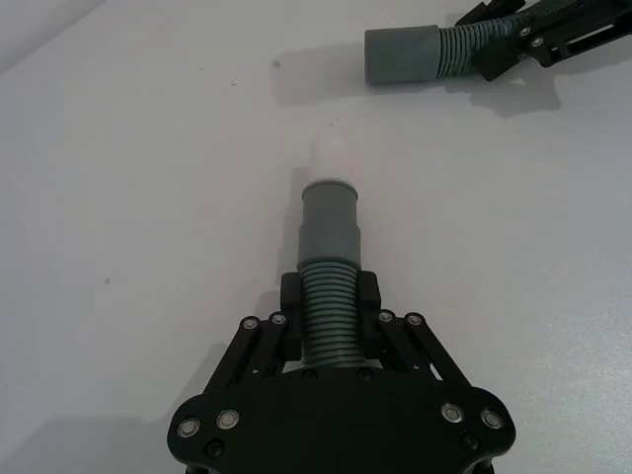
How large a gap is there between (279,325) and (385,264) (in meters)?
0.068

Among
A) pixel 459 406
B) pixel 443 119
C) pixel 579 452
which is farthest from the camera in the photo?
pixel 443 119

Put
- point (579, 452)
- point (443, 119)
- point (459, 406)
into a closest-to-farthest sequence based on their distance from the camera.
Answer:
1. point (459, 406)
2. point (579, 452)
3. point (443, 119)

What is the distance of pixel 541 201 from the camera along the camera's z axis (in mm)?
200

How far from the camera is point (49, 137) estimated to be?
0.253 m

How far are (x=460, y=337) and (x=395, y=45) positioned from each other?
0.163 m

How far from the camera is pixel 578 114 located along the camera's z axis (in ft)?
0.729

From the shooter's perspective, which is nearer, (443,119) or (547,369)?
(547,369)

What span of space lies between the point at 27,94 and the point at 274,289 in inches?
9.51

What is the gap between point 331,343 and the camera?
0.479ft

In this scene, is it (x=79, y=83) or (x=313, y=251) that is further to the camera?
(x=79, y=83)

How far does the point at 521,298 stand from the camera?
17.9cm

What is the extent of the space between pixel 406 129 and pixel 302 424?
0.183 metres

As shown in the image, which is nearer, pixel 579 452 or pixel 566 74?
pixel 579 452

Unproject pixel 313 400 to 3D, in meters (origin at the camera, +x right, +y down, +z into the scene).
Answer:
(0.000, 0.040, 0.097)

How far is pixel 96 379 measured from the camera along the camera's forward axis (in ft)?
0.574

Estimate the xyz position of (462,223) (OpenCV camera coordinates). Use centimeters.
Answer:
(7.5, -0.8, 19.8)

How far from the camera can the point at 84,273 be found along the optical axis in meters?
0.204

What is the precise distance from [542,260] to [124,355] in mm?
203

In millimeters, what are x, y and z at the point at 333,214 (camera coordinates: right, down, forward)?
(8, -10, 169)

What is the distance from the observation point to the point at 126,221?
0.212 m

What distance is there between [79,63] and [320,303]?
0.884 ft

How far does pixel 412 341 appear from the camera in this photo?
0.140 meters
